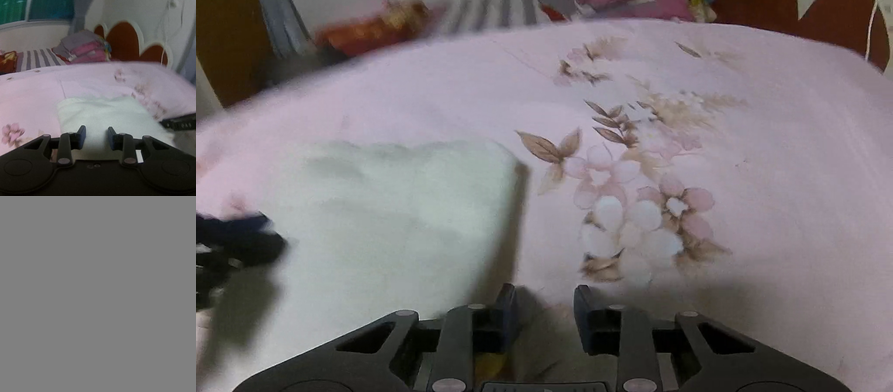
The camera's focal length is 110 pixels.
The real-world distance between the spot at pixel x=4, y=129 and the striped pillow at x=39, y=60 is approximately 44.8 inches.
The picture puts the pink flowered bedsheet at x=24, y=93 at a depth of 9.1 inches.
Between the spot at pixel x=161, y=25 and the spot at pixel x=110, y=25, the distance is 29.6 inches.
